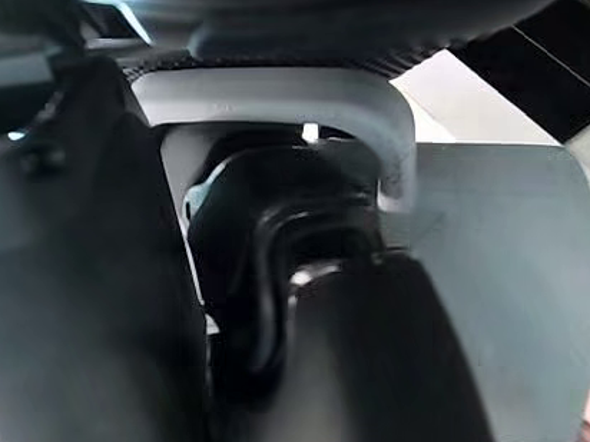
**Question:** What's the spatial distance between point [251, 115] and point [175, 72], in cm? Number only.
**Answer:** 1.6

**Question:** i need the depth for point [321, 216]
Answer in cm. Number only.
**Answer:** 6.3

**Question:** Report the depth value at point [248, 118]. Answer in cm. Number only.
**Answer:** 8.1

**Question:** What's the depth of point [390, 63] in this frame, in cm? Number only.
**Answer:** 7.5

